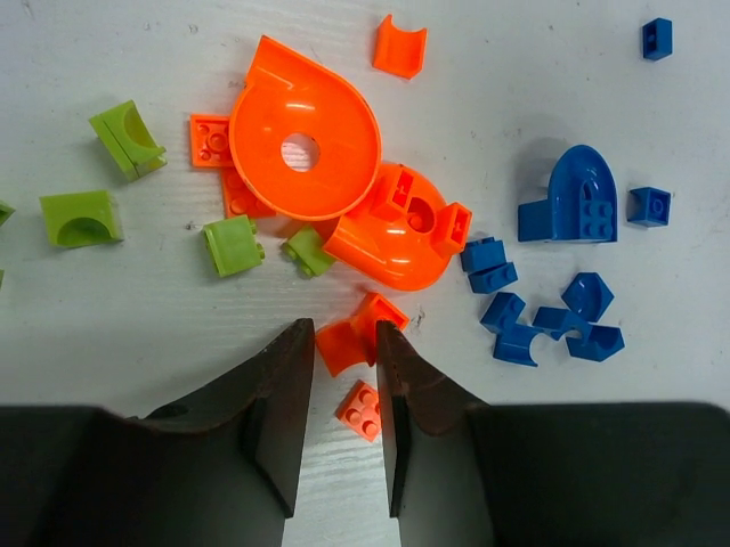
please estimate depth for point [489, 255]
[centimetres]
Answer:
about 17.4 centimetres
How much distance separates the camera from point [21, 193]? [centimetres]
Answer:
about 12.4 centimetres
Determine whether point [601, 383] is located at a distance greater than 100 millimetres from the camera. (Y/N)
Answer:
Y
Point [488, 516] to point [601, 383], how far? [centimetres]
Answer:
about 20.4 centimetres
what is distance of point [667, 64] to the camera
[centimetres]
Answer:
about 22.2 centimetres
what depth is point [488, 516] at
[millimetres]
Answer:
about 33 millimetres
